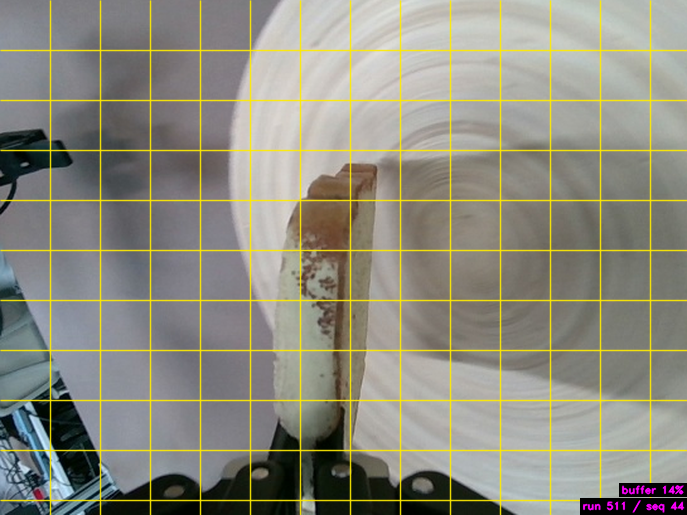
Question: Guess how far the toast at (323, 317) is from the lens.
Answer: 0.122m.

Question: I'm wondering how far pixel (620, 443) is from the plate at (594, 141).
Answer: About 0.132m, straight-line.

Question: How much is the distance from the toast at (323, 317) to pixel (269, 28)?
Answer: My estimate is 0.178m.

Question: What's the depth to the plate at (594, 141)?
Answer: It's roughly 0.181m from the lens.

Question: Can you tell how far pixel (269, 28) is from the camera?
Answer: 0.240m or so.

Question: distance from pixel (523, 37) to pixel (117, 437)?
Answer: roughly 1.103m

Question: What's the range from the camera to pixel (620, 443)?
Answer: Pixel (620, 443) sits about 0.211m away.

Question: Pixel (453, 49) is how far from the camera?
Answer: Pixel (453, 49) sits about 0.203m away.

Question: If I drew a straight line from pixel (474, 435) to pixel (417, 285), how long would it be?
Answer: Estimated: 0.090m.

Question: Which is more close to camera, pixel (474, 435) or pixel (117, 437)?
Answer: Closer: pixel (474, 435)

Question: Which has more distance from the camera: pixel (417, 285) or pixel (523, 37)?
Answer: Pixel (417, 285) is more distant.

